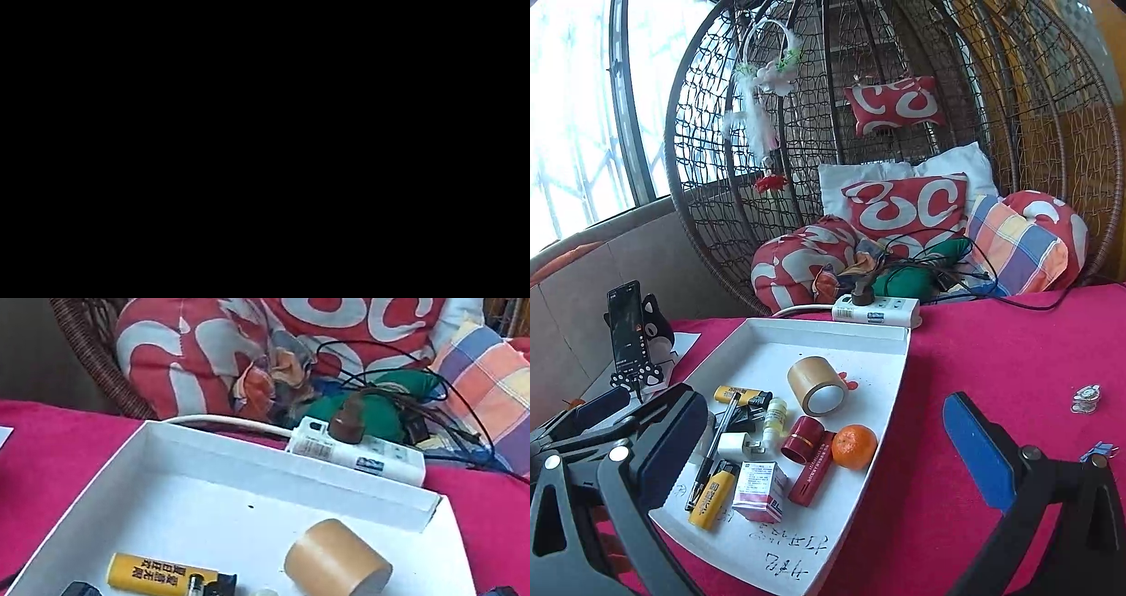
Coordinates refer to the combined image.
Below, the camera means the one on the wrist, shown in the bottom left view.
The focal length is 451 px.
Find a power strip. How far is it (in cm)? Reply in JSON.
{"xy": [355, 451], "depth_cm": 40.0}
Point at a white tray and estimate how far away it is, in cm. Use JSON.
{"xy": [224, 487], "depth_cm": 36.0}
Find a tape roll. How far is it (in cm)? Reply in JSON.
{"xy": [337, 567], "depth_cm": 25.1}
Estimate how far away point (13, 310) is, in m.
0.59
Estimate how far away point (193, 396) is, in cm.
43.0
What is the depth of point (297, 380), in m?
0.64
